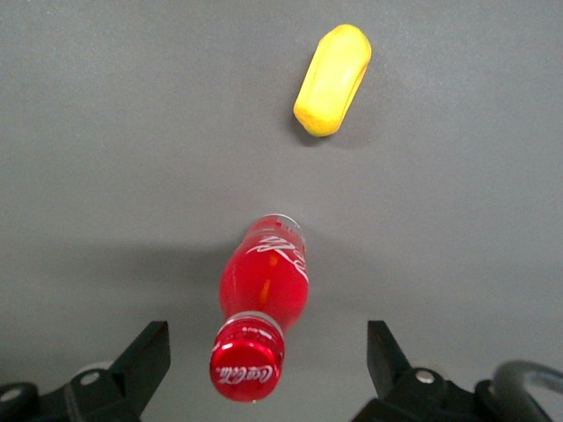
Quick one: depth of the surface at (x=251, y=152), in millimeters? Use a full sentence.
Looking through the camera, the surface at (x=251, y=152) is about 293 millimeters away.
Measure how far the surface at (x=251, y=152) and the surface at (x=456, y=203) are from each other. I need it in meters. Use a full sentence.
The straight-line distance between the surface at (x=251, y=152) and the surface at (x=456, y=203) is 0.186 meters.
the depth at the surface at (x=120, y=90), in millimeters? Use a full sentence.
From the viewpoint of this photo, the surface at (x=120, y=90) is 286 millimeters away.
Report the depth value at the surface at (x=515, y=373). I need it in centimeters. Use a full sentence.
From the viewpoint of this photo, the surface at (x=515, y=373) is 32.5 centimeters away.
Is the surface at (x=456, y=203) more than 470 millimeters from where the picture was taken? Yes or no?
No.
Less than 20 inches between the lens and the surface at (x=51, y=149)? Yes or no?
Yes.
